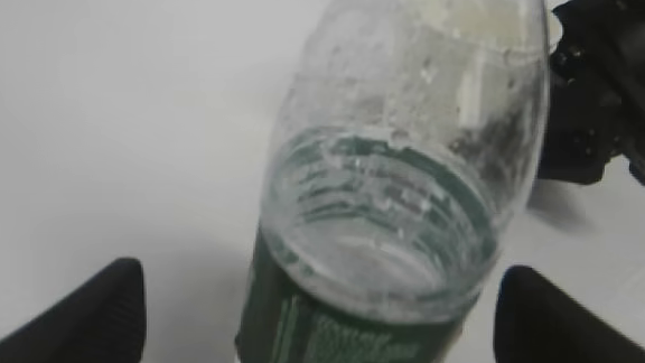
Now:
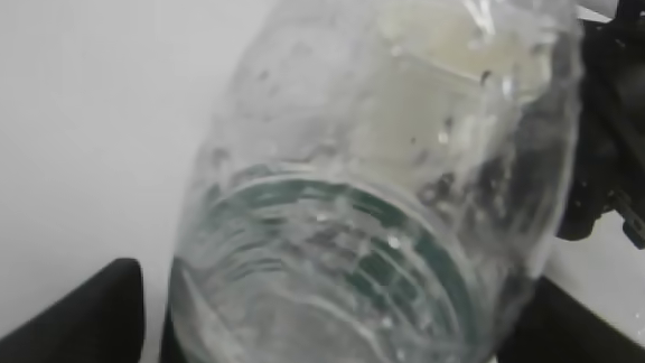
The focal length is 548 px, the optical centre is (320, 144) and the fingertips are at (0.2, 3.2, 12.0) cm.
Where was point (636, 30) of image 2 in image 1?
out of view
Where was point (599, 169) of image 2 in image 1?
[605, 118]
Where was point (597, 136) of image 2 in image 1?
[600, 87]
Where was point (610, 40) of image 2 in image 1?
[612, 3]
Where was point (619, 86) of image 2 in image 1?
[621, 43]
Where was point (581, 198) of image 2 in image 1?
[590, 146]
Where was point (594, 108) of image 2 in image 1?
[597, 63]
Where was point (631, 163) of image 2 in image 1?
[633, 109]
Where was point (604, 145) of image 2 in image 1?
[606, 95]
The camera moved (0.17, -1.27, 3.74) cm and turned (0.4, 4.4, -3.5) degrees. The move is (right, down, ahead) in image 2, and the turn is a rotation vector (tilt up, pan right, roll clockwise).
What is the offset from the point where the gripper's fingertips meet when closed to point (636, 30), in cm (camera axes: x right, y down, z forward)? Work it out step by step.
In image 1: out of view, so can't triangulate
Depth ≈ 27.0 cm
Right of the camera ≈ 15.4 cm
Down from the camera ≈ -5.6 cm
Offset = (right, down, depth) - fingertips = (15.4, -5.6, 27.0) - (0.2, 3.2, 12.0) = (15.2, -8.8, 15.0) cm
If I closed now, would that point be between the fingertips? no
